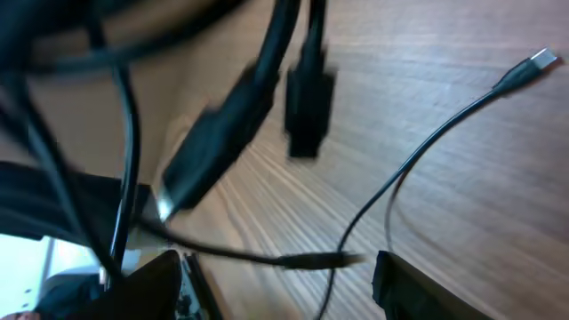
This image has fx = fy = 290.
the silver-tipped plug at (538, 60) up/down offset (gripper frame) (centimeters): up 6
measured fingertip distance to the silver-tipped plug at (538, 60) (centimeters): 17
